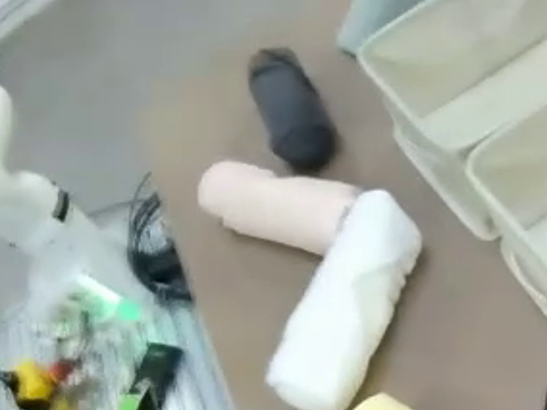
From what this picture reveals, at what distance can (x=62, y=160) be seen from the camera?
2.98 m

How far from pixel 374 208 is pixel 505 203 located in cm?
12.8

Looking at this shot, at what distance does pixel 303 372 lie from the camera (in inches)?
24.19

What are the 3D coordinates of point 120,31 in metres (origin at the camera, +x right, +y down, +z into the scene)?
(-0.798, -0.890, 3.489)

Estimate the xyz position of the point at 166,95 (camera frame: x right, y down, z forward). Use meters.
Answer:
(-0.180, -0.183, 1.155)

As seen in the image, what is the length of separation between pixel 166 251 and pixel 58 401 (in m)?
0.29

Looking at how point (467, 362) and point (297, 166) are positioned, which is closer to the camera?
point (467, 362)

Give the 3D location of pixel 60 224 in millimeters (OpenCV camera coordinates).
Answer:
(-316, 28, 1008)

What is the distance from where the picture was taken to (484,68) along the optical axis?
32.00 inches

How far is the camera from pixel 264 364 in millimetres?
732

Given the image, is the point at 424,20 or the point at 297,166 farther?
the point at 297,166

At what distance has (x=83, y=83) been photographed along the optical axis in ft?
10.89

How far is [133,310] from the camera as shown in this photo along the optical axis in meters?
1.07

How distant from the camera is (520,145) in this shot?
59.8 cm

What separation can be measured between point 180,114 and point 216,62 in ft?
0.38

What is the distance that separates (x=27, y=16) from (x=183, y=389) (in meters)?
3.92

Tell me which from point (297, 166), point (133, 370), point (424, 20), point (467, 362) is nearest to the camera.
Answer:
point (467, 362)

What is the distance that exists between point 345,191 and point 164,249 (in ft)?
1.49

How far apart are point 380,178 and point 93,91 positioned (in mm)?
2640

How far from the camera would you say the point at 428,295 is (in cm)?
68.7

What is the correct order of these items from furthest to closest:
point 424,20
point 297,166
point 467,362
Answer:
point 297,166
point 424,20
point 467,362

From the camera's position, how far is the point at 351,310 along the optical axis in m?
0.63

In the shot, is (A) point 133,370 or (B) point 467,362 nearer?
(B) point 467,362
